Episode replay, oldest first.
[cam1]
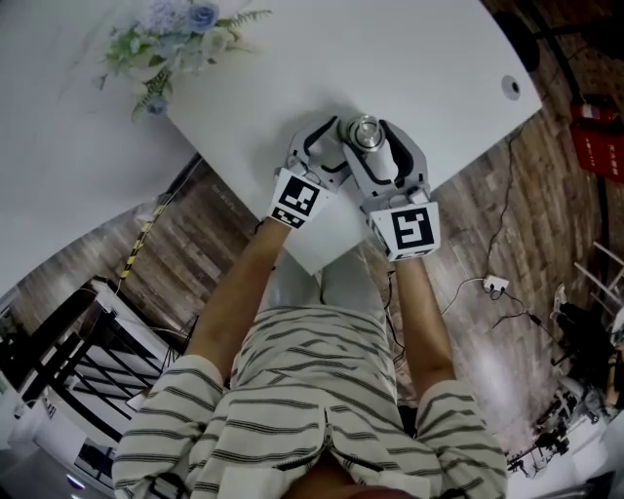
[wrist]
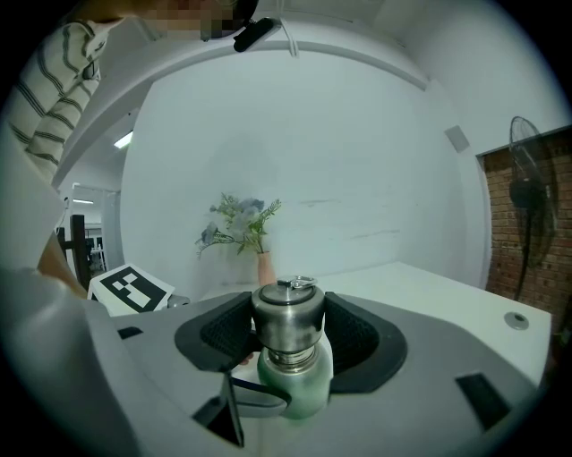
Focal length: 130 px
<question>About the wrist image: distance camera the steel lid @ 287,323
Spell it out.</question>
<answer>eight centimetres</answer>
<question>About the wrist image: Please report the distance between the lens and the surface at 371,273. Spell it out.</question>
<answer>forty-five centimetres</answer>
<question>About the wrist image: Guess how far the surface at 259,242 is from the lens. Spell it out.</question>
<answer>forty-one centimetres</answer>
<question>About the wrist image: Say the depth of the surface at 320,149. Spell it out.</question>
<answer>forty-nine centimetres</answer>
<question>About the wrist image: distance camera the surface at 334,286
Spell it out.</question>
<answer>forty-one centimetres</answer>
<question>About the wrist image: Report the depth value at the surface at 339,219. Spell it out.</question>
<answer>fifty centimetres</answer>
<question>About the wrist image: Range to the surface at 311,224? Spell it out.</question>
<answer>forty-nine centimetres</answer>
